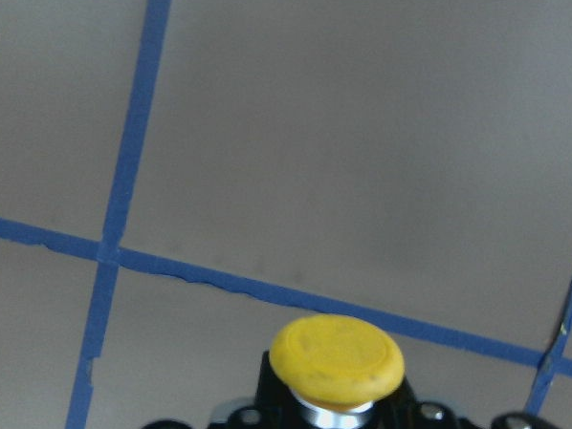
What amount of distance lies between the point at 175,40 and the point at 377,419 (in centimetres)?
17.5

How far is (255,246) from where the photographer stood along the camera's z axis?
221mm

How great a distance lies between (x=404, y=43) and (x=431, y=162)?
5.8cm

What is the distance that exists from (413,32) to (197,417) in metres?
0.222

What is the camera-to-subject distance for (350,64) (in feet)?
0.685

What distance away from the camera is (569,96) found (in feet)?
0.714

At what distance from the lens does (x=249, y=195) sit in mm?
216

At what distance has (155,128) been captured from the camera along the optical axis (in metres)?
0.209

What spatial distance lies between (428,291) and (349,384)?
5.00 inches

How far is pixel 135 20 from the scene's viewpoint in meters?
0.201

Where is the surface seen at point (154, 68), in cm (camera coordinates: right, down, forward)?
(-6.0, -6.7, 20.4)

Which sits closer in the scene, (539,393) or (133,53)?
(133,53)

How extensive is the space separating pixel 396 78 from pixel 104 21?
13.6 centimetres

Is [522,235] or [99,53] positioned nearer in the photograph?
[99,53]

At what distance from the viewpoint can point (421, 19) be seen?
207 millimetres

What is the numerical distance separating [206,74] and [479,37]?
0.429ft

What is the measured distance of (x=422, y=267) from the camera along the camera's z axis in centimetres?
22.7

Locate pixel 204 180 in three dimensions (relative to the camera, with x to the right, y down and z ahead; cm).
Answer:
(-3.9, -1.6, 21.4)

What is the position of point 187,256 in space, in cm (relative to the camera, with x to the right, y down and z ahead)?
(-4.8, 2.1, 22.0)

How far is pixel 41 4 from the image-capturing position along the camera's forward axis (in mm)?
197

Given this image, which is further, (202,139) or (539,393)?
(539,393)
